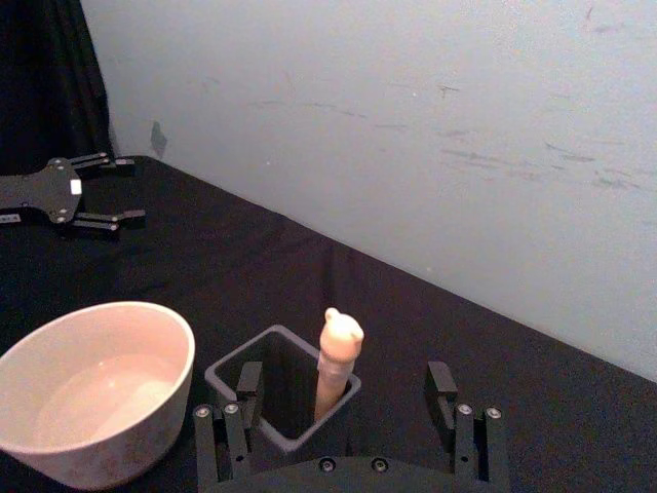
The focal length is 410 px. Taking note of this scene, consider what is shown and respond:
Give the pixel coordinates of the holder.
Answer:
[231,379]

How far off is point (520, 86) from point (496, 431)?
0.322m

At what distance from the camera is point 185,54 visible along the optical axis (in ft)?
2.133

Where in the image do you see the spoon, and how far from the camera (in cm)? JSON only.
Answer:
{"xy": [339, 348], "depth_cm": 17.1}

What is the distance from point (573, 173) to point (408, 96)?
17.7cm

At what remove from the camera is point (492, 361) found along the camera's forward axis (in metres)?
0.378

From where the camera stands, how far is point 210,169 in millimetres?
724

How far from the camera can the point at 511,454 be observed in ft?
0.974

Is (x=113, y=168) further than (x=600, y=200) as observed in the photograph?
Yes

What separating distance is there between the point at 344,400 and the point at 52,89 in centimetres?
96.4

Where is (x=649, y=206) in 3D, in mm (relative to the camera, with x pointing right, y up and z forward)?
(261, 32, 323)

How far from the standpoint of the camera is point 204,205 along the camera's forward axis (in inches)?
25.61

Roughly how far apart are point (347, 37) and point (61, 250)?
449 millimetres

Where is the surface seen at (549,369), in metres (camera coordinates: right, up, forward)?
(0.207, -0.113, 0.371)

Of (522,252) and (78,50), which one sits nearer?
(522,252)

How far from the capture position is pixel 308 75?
0.501m

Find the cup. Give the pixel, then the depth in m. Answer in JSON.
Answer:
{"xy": [62, 437], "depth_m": 0.284}

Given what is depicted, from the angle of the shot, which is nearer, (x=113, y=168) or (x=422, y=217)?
(x=113, y=168)

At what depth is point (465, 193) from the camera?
1.388ft

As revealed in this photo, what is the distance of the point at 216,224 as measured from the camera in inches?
23.47
